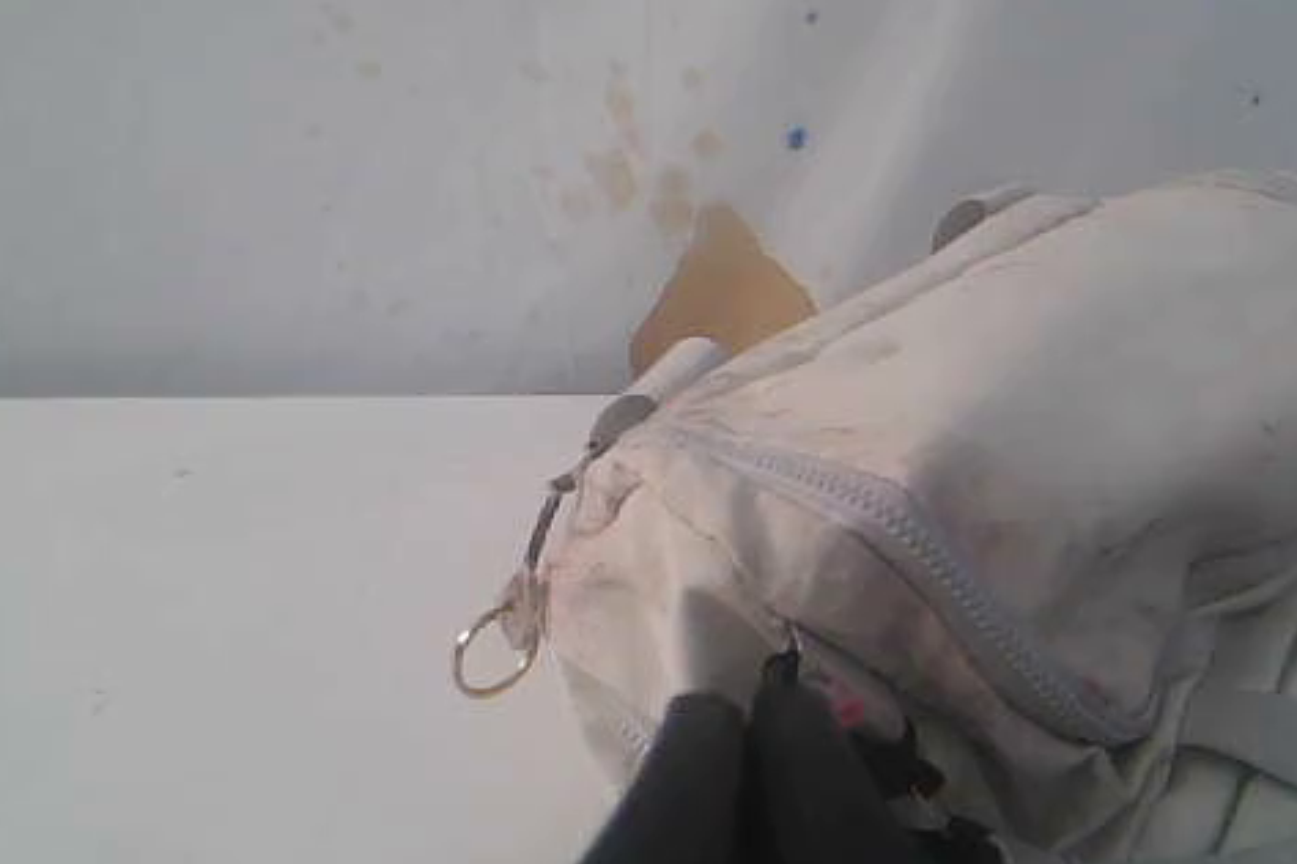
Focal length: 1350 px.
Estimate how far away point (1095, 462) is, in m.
0.36
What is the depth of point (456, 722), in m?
0.48
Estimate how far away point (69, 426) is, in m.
0.72
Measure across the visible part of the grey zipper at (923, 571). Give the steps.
True span ≈ 12.8 cm
Edge pixels: (755, 442), (1141, 737)
Span in pixels = √((1141 - 755)² + (737 - 442)²) = 486 px
